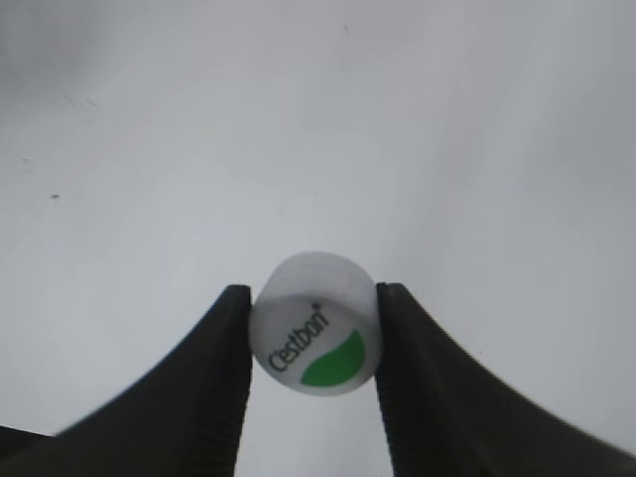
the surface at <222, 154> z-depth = 28.1 cm
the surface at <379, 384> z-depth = 11.4 cm
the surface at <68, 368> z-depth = 30.8 cm
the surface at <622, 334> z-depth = 31.3 cm
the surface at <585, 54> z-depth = 27.5 cm
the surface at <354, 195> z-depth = 28.8 cm
